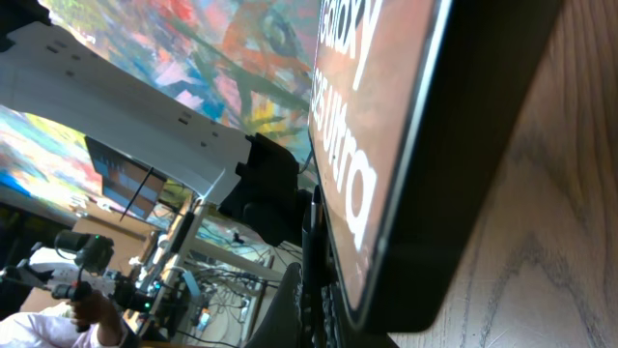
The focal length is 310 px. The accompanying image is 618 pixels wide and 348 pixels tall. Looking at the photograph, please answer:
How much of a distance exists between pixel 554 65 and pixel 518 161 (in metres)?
0.091

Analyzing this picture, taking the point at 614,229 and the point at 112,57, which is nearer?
the point at 614,229

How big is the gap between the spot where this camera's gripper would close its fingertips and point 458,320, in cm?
19.0

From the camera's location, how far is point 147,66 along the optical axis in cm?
113.9

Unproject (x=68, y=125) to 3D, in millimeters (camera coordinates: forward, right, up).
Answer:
(247, -190, 38)

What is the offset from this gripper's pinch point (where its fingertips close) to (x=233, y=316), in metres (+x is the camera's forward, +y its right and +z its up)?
(2.602, -0.630, -1.211)

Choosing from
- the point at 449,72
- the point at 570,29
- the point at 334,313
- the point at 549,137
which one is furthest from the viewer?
the point at 570,29

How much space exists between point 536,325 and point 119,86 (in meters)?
0.341

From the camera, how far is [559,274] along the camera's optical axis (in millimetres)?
190

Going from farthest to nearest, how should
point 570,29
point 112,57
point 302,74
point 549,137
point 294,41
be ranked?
point 112,57 > point 302,74 > point 294,41 > point 570,29 > point 549,137

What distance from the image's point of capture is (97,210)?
3.173 metres

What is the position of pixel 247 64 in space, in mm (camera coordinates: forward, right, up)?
(993, -185, 343)

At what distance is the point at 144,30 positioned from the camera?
990mm

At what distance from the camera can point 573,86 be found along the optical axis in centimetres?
23.8

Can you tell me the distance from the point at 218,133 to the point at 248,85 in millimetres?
836

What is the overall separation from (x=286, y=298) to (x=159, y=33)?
3.679ft

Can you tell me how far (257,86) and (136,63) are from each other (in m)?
0.474

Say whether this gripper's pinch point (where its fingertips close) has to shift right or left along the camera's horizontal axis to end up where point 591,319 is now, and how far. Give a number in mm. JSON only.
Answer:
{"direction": "right", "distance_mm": 155}

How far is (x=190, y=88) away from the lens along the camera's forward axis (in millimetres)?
1183

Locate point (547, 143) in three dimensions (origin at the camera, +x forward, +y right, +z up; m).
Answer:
(0.233, 0.181, 0.022)

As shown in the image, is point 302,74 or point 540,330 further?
point 302,74

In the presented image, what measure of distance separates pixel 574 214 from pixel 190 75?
115.6 cm

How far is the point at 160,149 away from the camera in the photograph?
0.265 meters

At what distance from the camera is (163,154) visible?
0.876ft

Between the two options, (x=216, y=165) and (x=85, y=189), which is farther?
(x=85, y=189)

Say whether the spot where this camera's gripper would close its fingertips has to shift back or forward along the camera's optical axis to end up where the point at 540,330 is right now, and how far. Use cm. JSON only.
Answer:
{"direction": "forward", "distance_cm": 9.0}

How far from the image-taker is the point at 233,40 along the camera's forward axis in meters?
0.922
